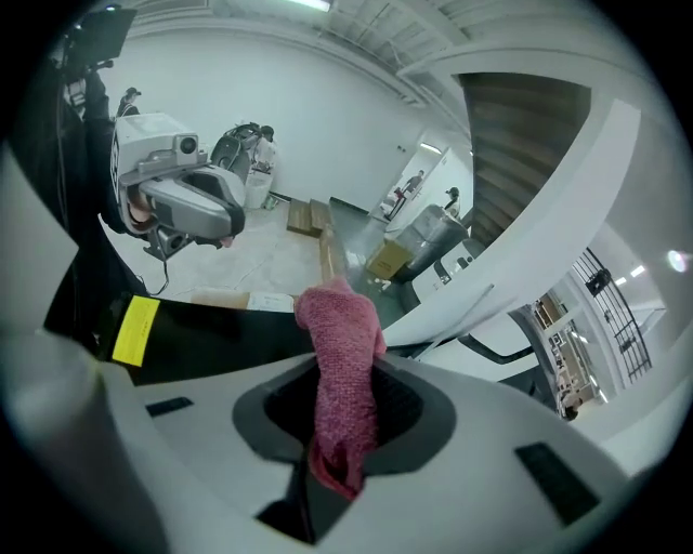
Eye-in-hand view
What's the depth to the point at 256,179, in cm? Approx. 220 cm
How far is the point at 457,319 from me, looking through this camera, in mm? Approx. 1005 mm
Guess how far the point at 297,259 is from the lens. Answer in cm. Approx. 209 cm
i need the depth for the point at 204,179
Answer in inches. Approx. 5 in
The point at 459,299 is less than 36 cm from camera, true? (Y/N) N
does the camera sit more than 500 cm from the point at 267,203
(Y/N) N
